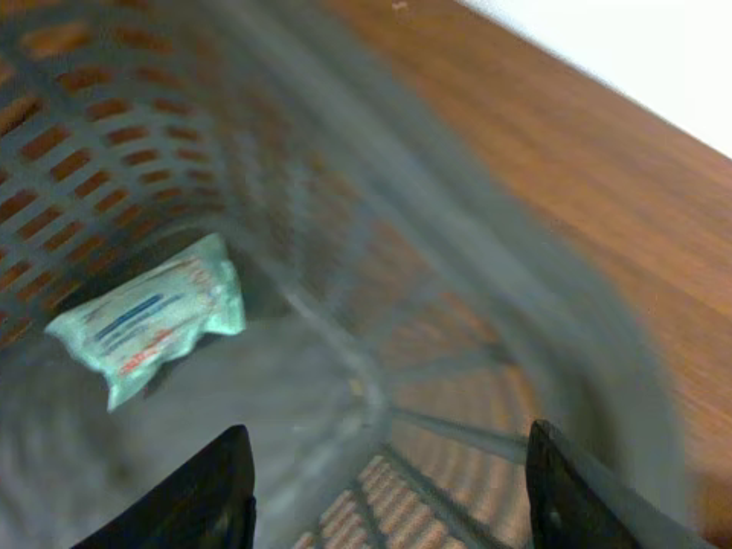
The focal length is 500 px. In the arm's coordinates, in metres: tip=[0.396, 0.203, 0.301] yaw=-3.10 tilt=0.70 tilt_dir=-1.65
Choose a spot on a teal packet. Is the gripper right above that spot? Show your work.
Teal packet: at (136, 328)
Spot straight below the gripper: (351, 409)
Gap right in the image ≈ -0.145 m
Gap up in the image ≈ 0.051 m
Image right, in the arm's axes = (cos(yaw), sin(yaw)) = (cos(-3.10), sin(-3.10)) = (-0.999, -0.042)
Image up, in the arm's axes = (-sin(yaw), cos(yaw)) = (0.042, -0.999)
Move = gap right × image right + gap up × image up = -0.145 × (-0.999, -0.042) + 0.051 × (0.042, -0.999) = (0.147, -0.045) m
Goal = tip + move = (0.396, 0.203) + (0.147, -0.045) = (0.543, 0.158) m
Length of the move = √(0.147² + (-0.045)²) = 0.154 m
Lined up (within 0.02 m)? 0.154 ≥ 0.02, so no
